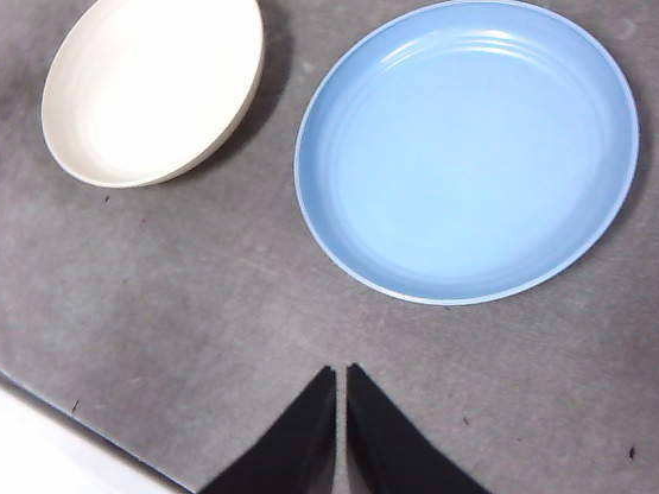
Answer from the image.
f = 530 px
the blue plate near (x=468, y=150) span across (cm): 20
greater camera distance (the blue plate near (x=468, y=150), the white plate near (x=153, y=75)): white plate
